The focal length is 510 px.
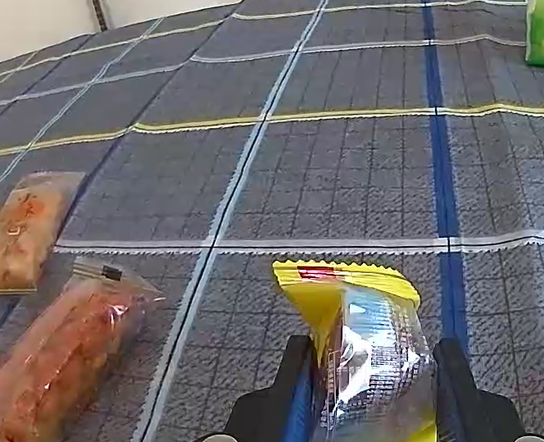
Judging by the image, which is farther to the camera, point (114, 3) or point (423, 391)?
point (114, 3)

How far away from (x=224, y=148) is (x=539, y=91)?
195mm

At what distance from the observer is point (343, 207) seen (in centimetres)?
22.9

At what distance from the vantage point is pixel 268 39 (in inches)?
16.69

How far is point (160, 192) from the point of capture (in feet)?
0.902

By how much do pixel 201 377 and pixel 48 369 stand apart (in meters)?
0.058

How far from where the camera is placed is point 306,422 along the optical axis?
9.3cm

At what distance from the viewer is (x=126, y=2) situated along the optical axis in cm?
73.0

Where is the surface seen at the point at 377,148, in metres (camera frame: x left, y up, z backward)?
(-0.055, 0.038, -0.258)

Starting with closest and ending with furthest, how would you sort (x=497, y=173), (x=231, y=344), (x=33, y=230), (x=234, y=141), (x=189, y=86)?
(x=231, y=344) < (x=497, y=173) < (x=33, y=230) < (x=234, y=141) < (x=189, y=86)

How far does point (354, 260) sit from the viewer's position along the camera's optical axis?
0.202 metres

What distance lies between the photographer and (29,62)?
0.600m

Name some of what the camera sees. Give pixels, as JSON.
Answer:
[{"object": "yellow-edged clear candy packet", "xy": [369, 369]}]

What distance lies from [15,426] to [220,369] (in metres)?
0.080

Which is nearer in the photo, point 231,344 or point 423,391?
point 423,391

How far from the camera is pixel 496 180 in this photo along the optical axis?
8.57 inches

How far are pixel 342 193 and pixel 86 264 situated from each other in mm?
131

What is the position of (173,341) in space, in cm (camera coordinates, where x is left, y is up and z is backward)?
(4.0, -4.7, -19.3)
